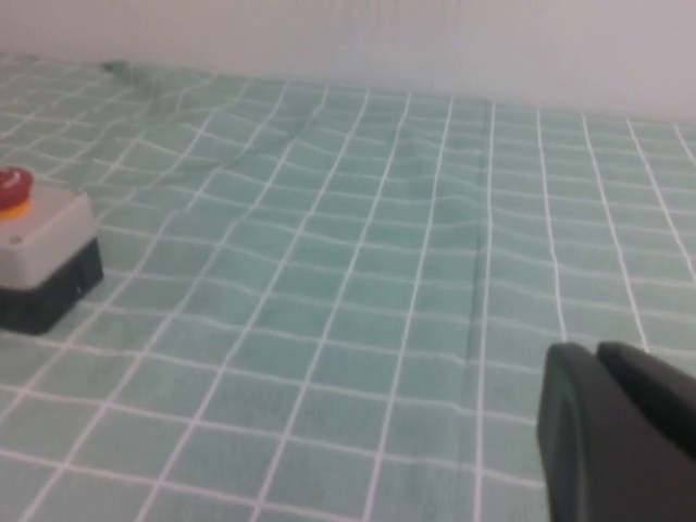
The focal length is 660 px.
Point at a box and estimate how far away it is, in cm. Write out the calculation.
Pixel: (44, 245)
Edges: (51, 185), (51, 325)
Size in pixels = 325 − 185 = 140 px
Actual size ≈ 8.8 cm
Depth = focal length × actual size ÷ size in pixels = 660 × 8.8 ÷ 140 = 41.5 cm
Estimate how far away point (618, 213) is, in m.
0.544
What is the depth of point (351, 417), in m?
0.346
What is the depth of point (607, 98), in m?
0.735
